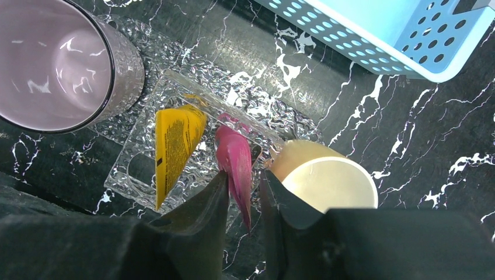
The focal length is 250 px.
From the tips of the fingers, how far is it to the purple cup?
About 19.4 cm from the purple cup.

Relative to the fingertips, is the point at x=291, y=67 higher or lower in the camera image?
The point at x=291, y=67 is higher in the camera image.

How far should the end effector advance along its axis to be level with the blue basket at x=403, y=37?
Roughly 16.5 cm ahead of the tips.

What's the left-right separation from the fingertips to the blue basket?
Looks like 17.0 cm to the right.

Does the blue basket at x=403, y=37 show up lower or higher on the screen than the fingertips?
In the photo, the blue basket at x=403, y=37 appears higher than the fingertips.

